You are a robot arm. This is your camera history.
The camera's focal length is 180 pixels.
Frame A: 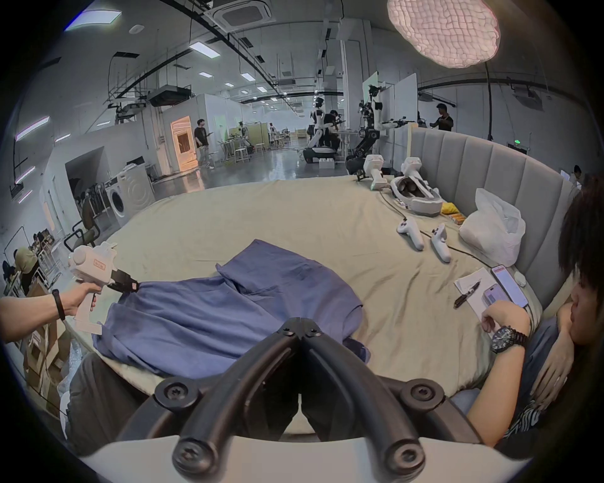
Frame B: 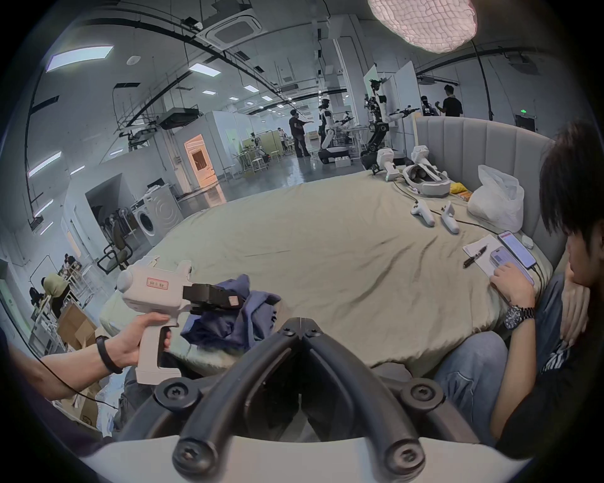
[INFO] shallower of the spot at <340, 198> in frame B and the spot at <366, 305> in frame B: The spot at <366, 305> in frame B
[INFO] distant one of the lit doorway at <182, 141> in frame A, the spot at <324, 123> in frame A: The lit doorway at <182, 141> in frame A
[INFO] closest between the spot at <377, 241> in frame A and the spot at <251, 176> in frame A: The spot at <377, 241> in frame A
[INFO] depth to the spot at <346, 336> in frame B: 0.3 metres
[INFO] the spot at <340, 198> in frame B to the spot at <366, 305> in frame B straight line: 0.6 metres
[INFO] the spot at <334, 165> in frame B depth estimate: 3.7 metres
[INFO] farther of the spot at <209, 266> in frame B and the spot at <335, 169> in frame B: The spot at <335, 169> in frame B
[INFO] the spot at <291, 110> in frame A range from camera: 6.0 metres
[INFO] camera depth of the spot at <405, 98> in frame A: 1.9 metres
